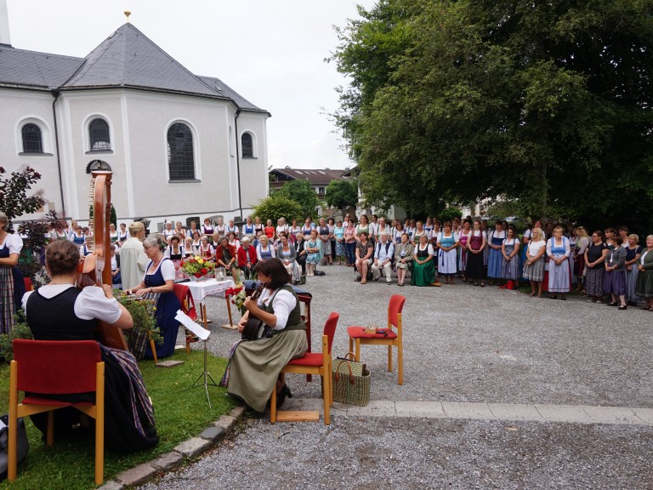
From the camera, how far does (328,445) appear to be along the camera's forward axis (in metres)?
4.45

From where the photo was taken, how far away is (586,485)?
3797mm

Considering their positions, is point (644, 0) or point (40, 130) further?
point (40, 130)

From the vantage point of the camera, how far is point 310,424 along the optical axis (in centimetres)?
488

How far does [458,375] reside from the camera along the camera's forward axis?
640 centimetres

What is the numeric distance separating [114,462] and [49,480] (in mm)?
462

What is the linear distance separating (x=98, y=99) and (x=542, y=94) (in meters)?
23.2

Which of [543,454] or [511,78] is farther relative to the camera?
[511,78]

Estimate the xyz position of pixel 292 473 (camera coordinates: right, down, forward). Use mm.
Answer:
(-283, 1925, 3961)

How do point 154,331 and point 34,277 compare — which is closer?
point 154,331

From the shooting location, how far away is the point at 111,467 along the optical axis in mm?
3764

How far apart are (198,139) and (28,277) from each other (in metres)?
23.2

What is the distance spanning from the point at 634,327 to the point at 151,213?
24540mm

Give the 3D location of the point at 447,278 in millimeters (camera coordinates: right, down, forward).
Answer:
(3650, 1012, 14148)

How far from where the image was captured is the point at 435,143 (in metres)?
14.2

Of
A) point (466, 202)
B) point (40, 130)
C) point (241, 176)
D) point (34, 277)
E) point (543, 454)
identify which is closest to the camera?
point (543, 454)

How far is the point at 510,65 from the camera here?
41.9ft

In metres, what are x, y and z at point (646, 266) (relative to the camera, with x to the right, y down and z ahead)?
(6.76, 0.46, 9.91)

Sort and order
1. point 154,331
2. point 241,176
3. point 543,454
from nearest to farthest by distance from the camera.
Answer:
point 543,454, point 154,331, point 241,176

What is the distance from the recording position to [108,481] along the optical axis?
142 inches

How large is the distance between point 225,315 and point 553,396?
679cm

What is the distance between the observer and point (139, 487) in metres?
3.68

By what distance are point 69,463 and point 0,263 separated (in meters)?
3.46
